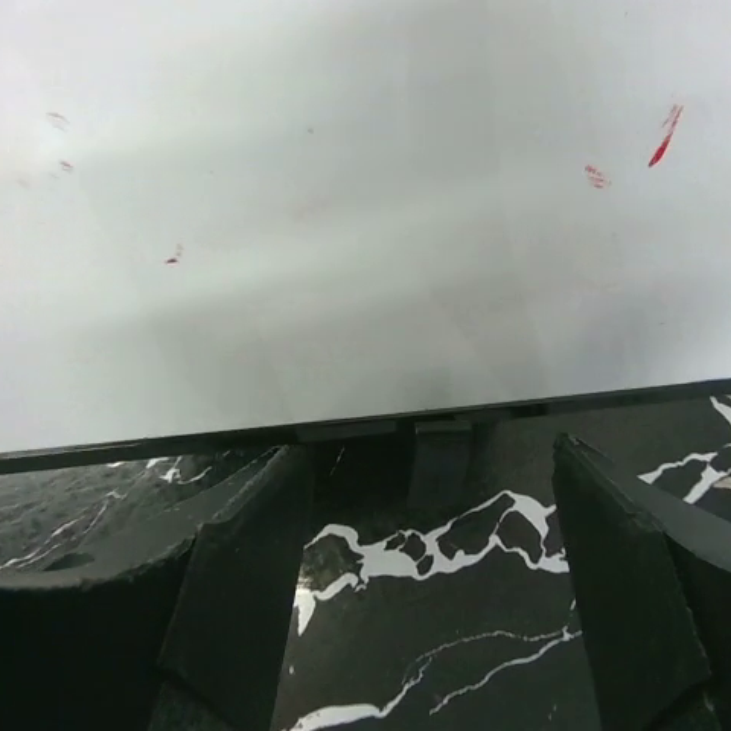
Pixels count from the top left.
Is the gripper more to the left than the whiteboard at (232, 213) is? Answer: No.
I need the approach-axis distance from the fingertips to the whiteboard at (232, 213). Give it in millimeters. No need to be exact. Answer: 23 millimetres.
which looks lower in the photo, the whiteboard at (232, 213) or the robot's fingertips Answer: The robot's fingertips.
